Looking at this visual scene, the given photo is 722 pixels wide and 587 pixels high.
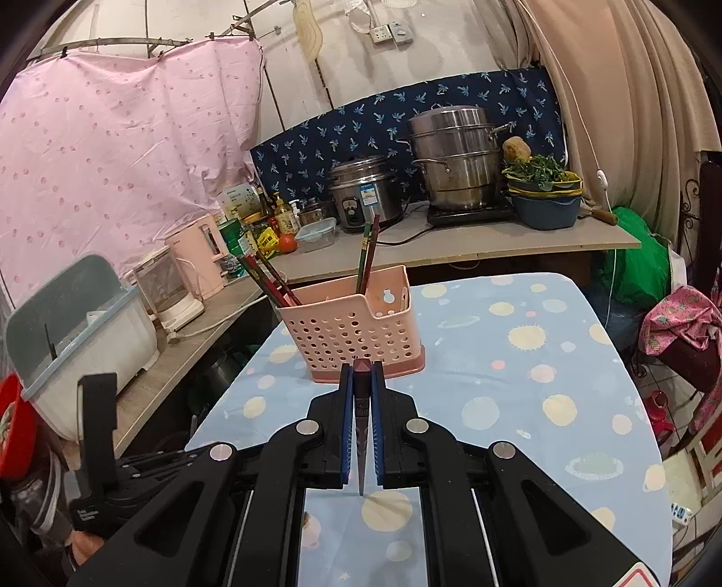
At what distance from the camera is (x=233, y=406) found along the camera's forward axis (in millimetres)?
440

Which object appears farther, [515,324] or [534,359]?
[515,324]

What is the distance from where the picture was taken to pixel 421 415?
32.8 centimetres

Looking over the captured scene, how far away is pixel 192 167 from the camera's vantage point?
916mm

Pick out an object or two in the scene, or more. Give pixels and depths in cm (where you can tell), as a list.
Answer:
- dark red chopstick (361, 420): 11.6 cm
- counter (451, 258): 64.4 cm
- dish rack (77, 334)
- pink perforated utensil holder (352, 330): 37.6 cm

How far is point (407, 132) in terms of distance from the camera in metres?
0.991

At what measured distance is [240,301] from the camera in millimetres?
687

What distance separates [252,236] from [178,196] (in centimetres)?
36.9

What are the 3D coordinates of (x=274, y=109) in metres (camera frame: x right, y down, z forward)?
(-0.459, -1.005, 1.147)

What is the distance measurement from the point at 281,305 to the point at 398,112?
100.5 centimetres

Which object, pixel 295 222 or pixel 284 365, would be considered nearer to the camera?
pixel 284 365

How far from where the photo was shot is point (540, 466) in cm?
21.1

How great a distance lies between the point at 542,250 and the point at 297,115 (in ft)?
4.119

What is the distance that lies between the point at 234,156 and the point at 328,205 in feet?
1.740

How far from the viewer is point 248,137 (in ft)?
3.781

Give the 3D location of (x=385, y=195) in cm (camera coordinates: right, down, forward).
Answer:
(8.1, -38.4, 94.2)

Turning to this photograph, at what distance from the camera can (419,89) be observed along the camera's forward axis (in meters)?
0.872

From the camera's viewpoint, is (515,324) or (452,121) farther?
(452,121)
